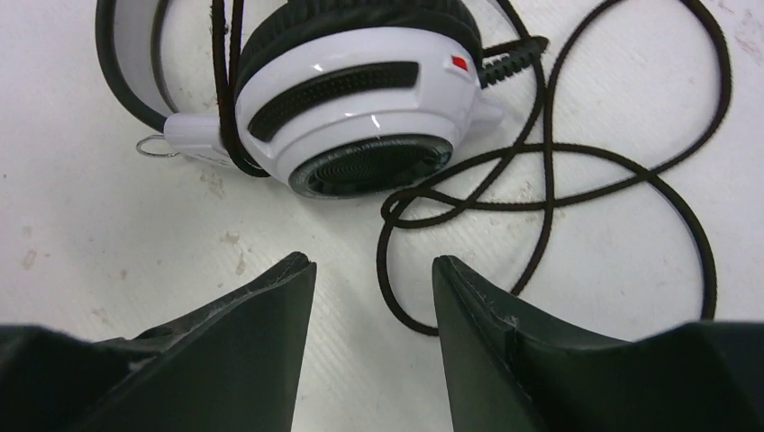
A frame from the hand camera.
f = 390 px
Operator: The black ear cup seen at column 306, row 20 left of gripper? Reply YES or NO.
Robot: YES.
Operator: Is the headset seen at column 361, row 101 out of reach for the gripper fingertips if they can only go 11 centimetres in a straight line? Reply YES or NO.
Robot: NO.
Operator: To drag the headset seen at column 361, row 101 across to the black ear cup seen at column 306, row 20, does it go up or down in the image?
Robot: Up.
